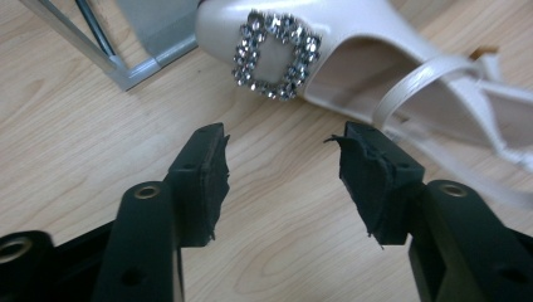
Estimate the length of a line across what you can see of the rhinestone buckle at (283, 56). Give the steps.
True span ≈ 3.9 cm
Edge pixels: (236, 47), (312, 63)
Apparent span = √((312 - 236)² + (63 - 47)²) = 78 px
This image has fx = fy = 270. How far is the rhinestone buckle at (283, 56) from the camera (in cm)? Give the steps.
Depth = focal length · true span / apparent span = 270 · 3.9 / 78 = 13.5 cm
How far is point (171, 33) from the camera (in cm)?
22.0
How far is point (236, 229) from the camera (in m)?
0.20
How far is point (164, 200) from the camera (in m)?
0.07
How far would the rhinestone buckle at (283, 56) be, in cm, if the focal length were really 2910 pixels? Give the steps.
Depth = focal length · true span / apparent span = 2910 · 3.9 / 78 = 145.5 cm
